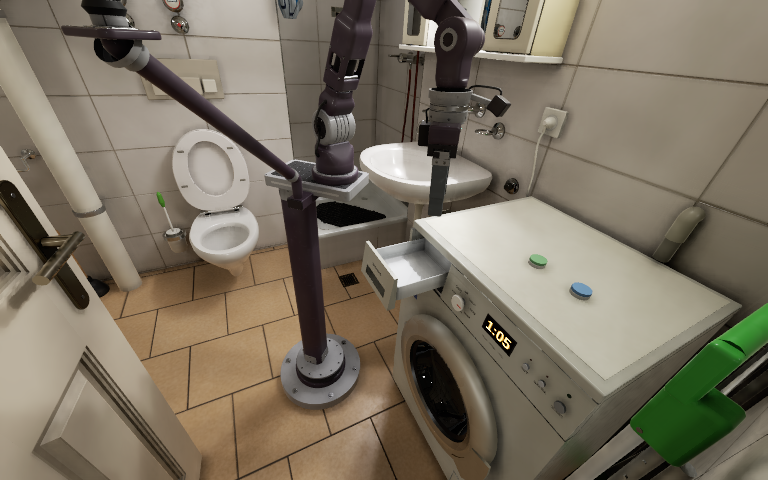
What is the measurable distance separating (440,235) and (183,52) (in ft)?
5.066

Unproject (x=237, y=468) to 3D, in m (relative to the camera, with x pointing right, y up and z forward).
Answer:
(-0.527, -0.823, 1.083)

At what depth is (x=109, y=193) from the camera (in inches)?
63.24

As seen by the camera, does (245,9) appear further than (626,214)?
Yes

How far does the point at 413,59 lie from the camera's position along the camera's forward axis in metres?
1.681

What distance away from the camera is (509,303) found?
654 mm

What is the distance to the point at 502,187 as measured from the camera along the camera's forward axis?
1.291 metres

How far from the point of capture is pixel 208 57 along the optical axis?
149.3 centimetres

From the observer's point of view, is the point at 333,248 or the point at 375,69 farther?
the point at 375,69

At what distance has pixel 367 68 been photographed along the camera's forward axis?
2.200 meters

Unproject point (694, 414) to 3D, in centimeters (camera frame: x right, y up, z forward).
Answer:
(35.9, -20.2, 34.8)

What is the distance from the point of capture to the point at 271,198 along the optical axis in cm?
200.9

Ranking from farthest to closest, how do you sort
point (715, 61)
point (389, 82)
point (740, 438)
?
point (389, 82), point (715, 61), point (740, 438)

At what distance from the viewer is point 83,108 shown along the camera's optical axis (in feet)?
4.575

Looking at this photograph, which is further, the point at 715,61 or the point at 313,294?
the point at 313,294

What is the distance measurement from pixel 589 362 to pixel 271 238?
2019 millimetres

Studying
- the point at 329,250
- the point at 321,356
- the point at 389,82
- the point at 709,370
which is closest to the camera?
the point at 709,370

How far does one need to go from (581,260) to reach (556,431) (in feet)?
1.412

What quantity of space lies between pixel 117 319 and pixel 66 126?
0.972 m

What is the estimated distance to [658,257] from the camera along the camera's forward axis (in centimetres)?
80.5

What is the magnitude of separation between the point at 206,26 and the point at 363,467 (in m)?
2.032

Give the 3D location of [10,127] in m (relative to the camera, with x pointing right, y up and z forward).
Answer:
(-1.646, 0.496, 1.325)

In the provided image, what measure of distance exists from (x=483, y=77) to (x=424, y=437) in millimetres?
1494
